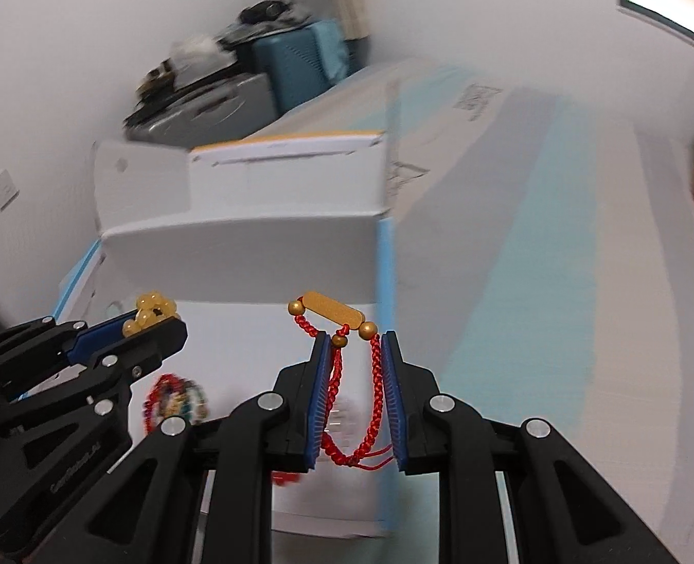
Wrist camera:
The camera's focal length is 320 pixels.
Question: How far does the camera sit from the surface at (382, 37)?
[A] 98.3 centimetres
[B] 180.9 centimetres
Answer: A

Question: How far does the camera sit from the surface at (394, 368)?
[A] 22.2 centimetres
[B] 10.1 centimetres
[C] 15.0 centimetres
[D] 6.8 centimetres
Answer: B

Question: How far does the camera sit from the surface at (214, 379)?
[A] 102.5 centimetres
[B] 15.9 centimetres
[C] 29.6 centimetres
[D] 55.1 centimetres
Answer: C

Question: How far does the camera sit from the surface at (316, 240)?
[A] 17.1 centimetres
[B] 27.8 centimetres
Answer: B

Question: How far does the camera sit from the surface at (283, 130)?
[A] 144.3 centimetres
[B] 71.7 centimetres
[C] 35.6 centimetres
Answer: B

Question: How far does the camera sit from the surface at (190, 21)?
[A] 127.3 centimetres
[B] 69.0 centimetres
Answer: B

